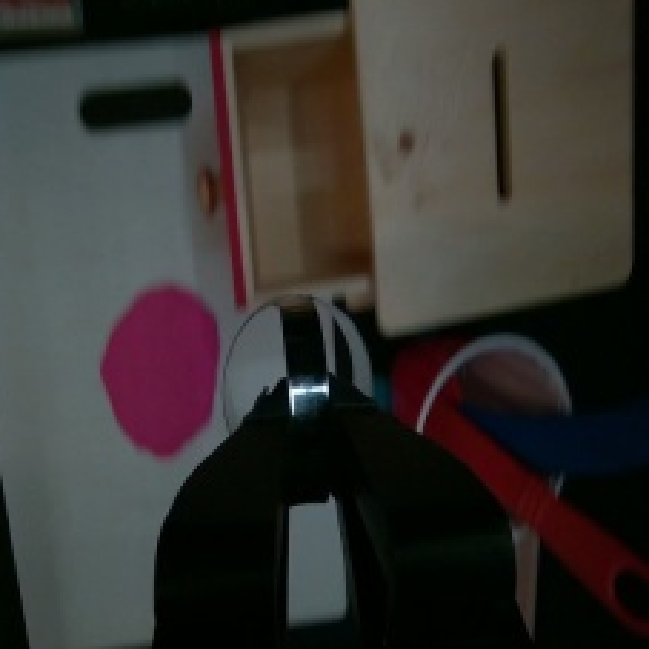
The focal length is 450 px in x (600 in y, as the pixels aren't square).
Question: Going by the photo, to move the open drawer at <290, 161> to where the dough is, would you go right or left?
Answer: Left.

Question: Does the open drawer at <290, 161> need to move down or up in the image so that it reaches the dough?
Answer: Down.

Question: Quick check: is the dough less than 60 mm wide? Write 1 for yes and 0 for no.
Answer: 0

